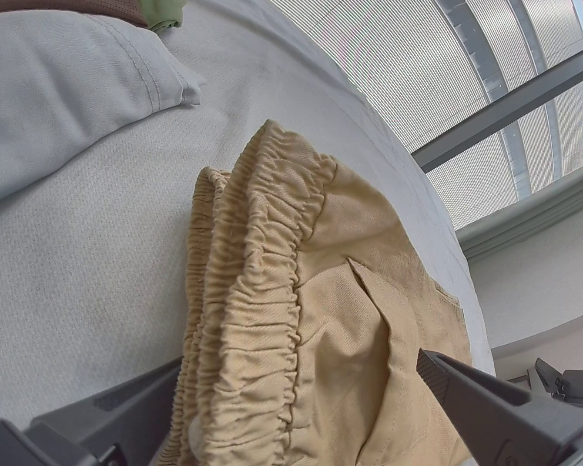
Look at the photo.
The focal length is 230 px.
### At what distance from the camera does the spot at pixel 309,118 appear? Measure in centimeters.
27.0cm

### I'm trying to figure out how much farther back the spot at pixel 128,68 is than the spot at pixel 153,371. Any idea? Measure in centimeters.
2.8cm

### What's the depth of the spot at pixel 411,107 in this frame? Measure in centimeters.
104.0cm

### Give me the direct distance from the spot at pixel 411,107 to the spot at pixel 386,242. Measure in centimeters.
127.2cm

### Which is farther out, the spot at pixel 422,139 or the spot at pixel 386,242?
the spot at pixel 422,139

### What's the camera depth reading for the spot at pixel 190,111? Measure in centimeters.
14.1cm

